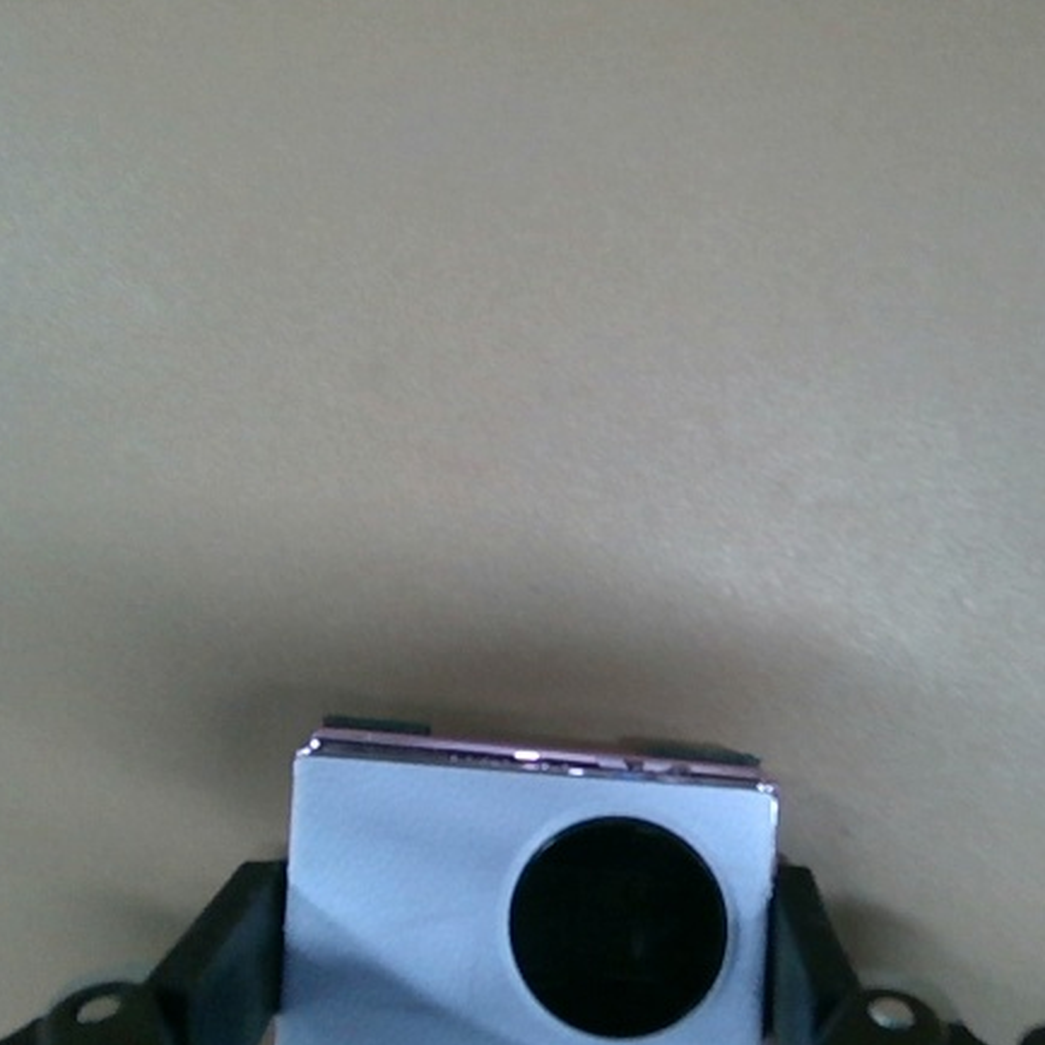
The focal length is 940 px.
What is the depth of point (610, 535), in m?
0.161
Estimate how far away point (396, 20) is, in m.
0.170
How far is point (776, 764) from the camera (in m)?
0.157
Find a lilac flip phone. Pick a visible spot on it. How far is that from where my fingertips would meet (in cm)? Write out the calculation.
Where the fingertips would meet: pixel (532, 899), depth ≈ 16.4 cm
Lilac flip phone: pixel (533, 945), depth ≈ 13.8 cm
Ahead = object depth − fingertip depth = 13.8 − 16.4 = -2.6 cm
Right of the fingertips ≈ 0.2 cm
Down from the fingertips ≈ -0.2 cm
Distance = √(ahead² + right² + down²) = √((-2.6)² + 0.2² + (-0.2)²) = 2.6 cm
